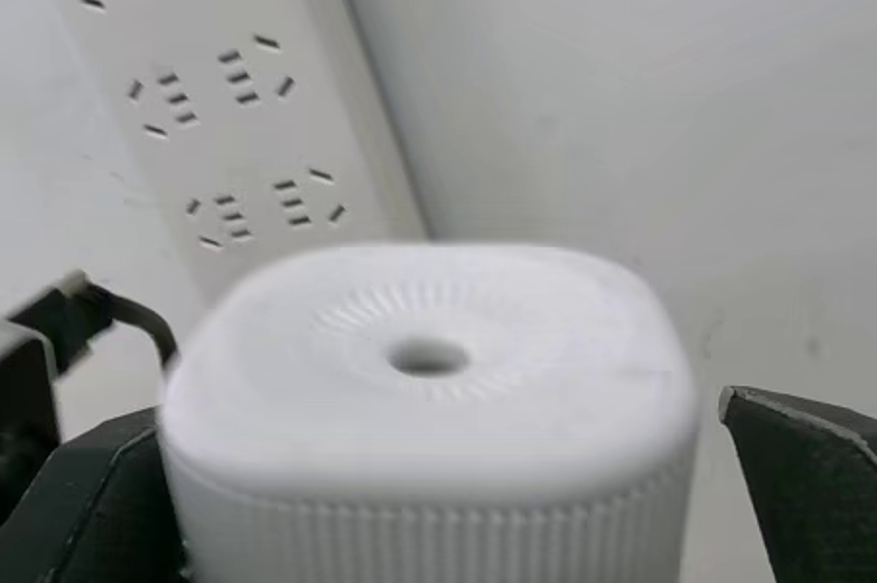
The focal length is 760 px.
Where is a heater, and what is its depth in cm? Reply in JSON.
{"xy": [431, 456], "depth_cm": 6.6}
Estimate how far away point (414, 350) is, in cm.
8.6
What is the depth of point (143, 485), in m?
0.078
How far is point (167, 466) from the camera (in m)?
0.076
